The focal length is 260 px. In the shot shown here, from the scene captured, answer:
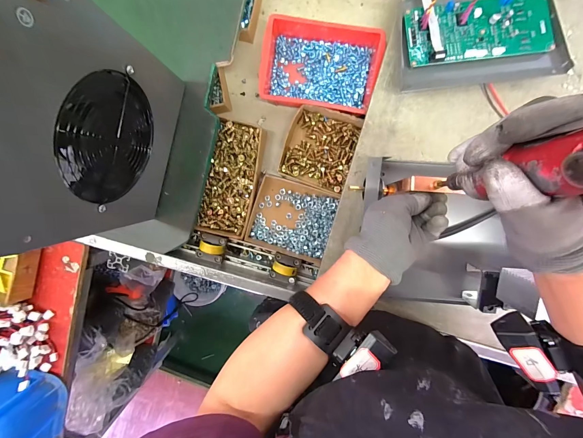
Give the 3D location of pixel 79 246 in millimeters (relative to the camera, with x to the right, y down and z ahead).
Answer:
(-398, 51, 495)

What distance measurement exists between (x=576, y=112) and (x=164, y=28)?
1.701 feet

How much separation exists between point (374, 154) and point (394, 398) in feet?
1.171

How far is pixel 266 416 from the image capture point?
0.763 feet

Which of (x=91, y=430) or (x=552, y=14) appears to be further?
(x=91, y=430)

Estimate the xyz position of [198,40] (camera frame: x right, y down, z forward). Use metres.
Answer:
(-0.150, -0.288, 0.425)

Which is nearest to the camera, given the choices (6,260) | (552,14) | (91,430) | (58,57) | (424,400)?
(424,400)

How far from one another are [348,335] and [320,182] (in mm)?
308

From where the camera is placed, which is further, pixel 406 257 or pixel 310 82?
pixel 310 82

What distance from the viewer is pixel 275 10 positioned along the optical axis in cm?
48.3

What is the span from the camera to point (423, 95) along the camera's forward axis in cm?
42.1

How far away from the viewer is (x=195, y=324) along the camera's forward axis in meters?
1.356

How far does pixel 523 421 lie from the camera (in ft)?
0.520

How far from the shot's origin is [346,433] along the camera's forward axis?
155 millimetres

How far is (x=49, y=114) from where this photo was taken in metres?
0.225

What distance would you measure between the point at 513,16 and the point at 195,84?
47.9 cm

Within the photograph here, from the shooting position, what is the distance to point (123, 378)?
0.857 m

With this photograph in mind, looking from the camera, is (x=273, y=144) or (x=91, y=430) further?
(x=91, y=430)

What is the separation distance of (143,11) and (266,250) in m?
0.443

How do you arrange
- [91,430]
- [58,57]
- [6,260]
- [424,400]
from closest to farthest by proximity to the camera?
[424,400] → [58,57] → [6,260] → [91,430]

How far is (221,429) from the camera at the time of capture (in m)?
0.209

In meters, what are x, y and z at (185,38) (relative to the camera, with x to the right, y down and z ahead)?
(-0.170, -0.291, 0.424)

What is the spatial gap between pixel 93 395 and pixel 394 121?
1.033m
